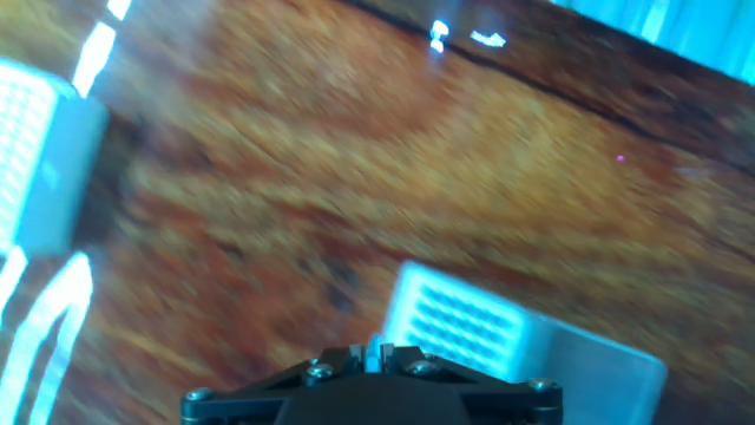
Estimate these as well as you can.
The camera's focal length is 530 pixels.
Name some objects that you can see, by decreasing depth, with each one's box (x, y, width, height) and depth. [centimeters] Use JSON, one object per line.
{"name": "white plastic box", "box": [382, 262, 285, 163], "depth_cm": 38.1}
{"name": "white plastic box", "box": [0, 58, 107, 197], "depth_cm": 36.7}

